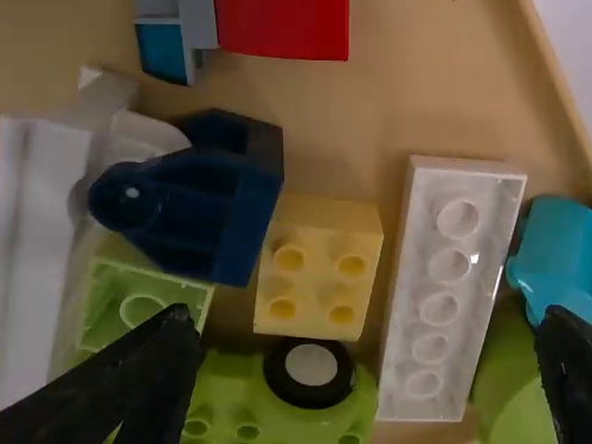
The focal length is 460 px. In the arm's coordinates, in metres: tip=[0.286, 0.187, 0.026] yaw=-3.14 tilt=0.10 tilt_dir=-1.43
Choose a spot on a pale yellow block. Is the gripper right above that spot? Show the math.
Pale yellow block: pixel (317, 266)
Where the gripper would land: (366, 244)
Offset right in the picture: about -0.013 m
Offset up in the picture: about -0.007 m
Picture right, in the arm's axes = (cos(yaw), sin(yaw)) = (cos(-3.14), sin(-3.14)) = (-1.000, -0.002)
Picture up, in the arm's axes = (-sin(yaw), cos(yaw)) = (0.002, -1.000)
Move = offset right * picture right + offset up * picture up = -0.013 * (-1.000, -0.002) + (-0.007) * (0.002, -1.000) = (0.013, 0.007) m
Goal = tip + move = (0.286, 0.187) + (0.013, 0.007) = (0.299, 0.194) m
Length of the move = sqrt(0.013^2 + 0.007^2) = 0.015 m
Lined up (within 0.02 m)? 0.015 < 0.02, so yes
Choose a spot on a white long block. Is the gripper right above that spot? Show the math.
White long block: pixel (448, 284)
Where the gripper would land: (366, 244)
Offset right in the picture: about 0.026 m
Offset up in the picture: about -0.021 m
Picture right, in the arm's axes = (cos(yaw), sin(yaw)) = (cos(-3.14), sin(-3.14)) = (-1.000, -0.002)
Picture up, in the arm's axes = (-sin(yaw), cos(yaw)) = (0.002, -1.000)
Move = offset right * picture right + offset up * picture up = 0.026 * (-1.000, -0.002) + (-0.021) * (0.002, -1.000) = (-0.026, 0.021) m
Goal = tip + move = (0.286, 0.187) + (-0.026, 0.021) = (0.260, 0.208) m
Length of the move = sqrt((-0.026)^2 + 0.021^2) = 0.033 m
Lined up (within 0.02 m)? 0.033 >= 0.02, so no
